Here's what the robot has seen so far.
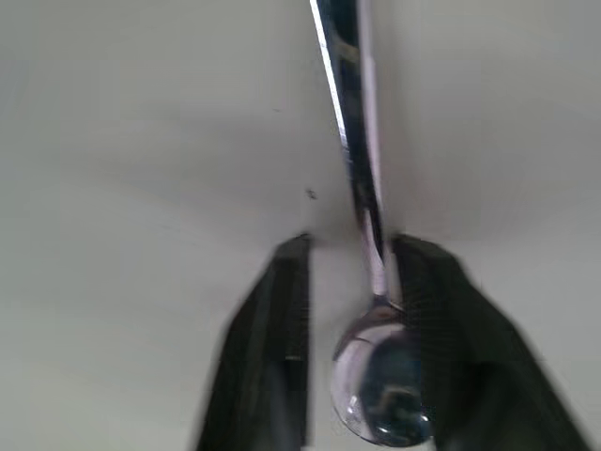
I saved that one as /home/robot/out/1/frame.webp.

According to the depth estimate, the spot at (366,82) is 7.4 centimeters from the camera.
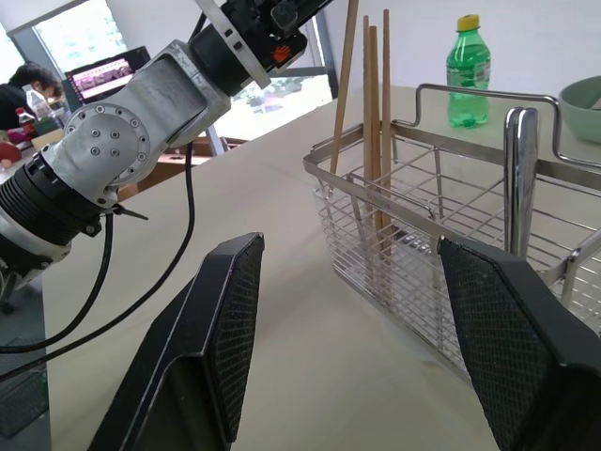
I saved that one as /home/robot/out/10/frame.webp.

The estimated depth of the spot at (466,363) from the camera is 8.3 centimeters.
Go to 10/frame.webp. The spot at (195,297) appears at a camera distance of 6.7 centimeters.
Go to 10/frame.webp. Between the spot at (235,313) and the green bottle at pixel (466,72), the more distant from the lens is the green bottle at pixel (466,72).
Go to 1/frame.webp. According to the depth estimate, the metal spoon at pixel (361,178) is 8.3 centimeters from the camera.
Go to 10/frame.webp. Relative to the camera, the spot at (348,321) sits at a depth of 35.2 centimeters.
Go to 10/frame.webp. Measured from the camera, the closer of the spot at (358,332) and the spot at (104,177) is the spot at (104,177).
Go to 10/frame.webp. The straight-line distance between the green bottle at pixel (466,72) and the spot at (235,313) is 64.1 centimeters.
